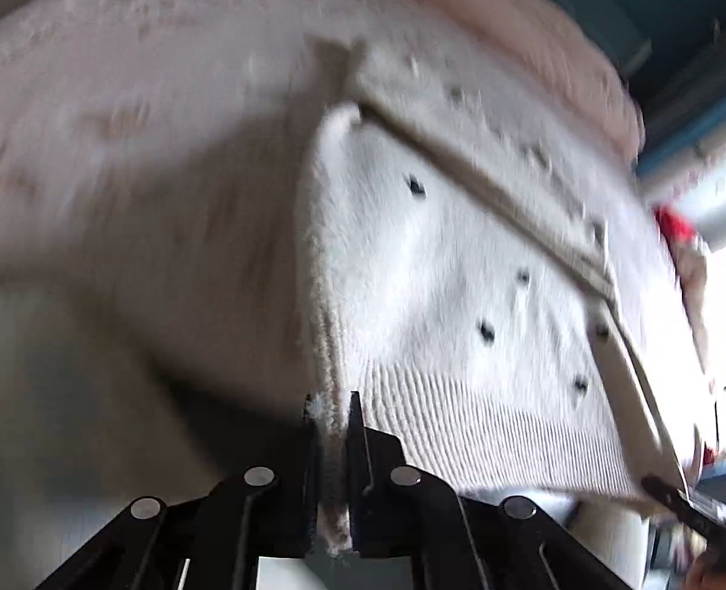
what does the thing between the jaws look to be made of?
It looks like soft knitted yarn.
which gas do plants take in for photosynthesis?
carbon dioxide
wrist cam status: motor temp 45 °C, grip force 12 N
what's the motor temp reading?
45 °C
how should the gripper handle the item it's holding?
Grip it gently and move slowly so the fabric doesn't snag or stretch.
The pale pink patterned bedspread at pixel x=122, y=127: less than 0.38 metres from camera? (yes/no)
yes
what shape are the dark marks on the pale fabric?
small, roughly round spots
